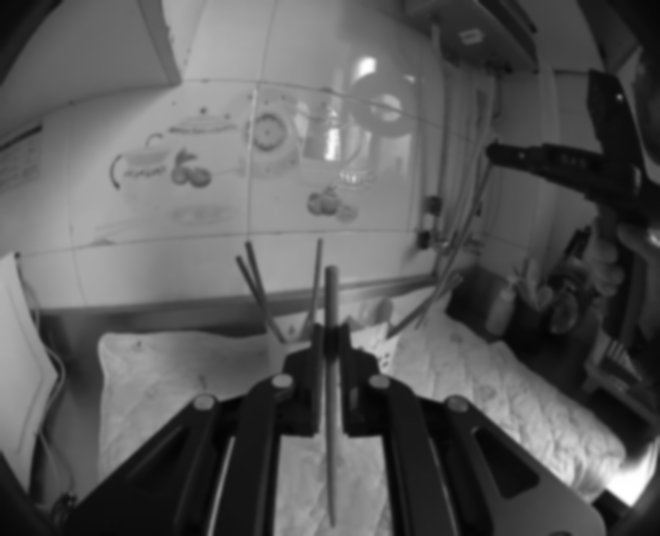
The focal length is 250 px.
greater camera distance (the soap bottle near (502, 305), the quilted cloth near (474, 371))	The soap bottle
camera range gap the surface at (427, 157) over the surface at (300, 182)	4 in
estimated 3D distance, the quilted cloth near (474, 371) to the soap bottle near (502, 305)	9 in
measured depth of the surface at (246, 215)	15 in
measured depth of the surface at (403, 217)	20 in
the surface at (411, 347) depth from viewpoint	20 in
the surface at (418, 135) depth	18 in
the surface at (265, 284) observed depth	17 in
